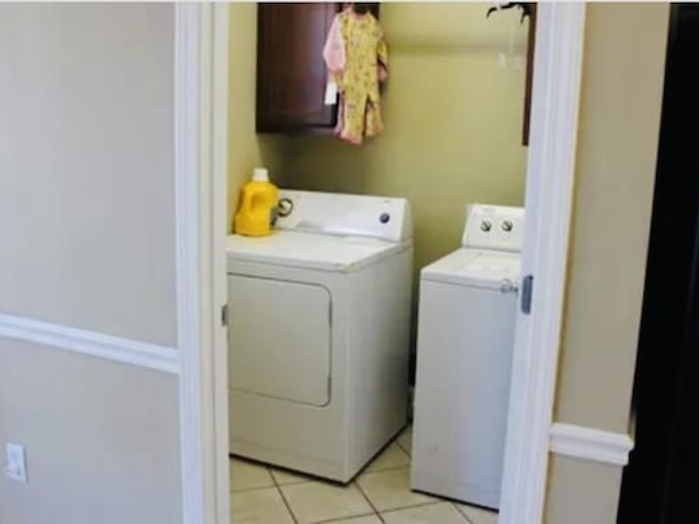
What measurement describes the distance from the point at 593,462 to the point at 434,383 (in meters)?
1.18

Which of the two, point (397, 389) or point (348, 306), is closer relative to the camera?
point (348, 306)

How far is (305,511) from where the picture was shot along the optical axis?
2.58 meters

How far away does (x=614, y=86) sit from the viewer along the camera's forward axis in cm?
128

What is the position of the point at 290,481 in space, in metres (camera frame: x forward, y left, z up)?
(2.79, 0.24, -0.87)

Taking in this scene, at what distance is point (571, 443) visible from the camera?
4.67ft

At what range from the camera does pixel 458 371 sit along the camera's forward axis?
8.29 ft

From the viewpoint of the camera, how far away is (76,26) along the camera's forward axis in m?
1.76

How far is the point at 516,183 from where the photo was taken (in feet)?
10.2

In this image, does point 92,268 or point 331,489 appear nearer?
point 92,268

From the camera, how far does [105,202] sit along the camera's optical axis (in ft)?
5.88

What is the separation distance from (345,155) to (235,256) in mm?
958

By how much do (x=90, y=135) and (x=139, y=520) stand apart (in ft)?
3.39

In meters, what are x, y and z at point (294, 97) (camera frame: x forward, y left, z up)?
(3.11, 0.24, 0.73)

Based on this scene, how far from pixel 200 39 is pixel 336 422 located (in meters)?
1.60

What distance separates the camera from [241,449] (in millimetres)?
2915

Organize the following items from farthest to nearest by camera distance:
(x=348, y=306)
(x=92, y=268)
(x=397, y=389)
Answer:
(x=397, y=389) → (x=348, y=306) → (x=92, y=268)

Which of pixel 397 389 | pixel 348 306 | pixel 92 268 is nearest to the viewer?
pixel 92 268

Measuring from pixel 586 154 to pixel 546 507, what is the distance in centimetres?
74

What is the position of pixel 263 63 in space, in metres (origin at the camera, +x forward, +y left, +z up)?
(3.16, 0.39, 0.89)

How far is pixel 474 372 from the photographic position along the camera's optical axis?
2.50 metres

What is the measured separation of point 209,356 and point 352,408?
1.07 m

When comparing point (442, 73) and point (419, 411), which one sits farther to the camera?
point (442, 73)
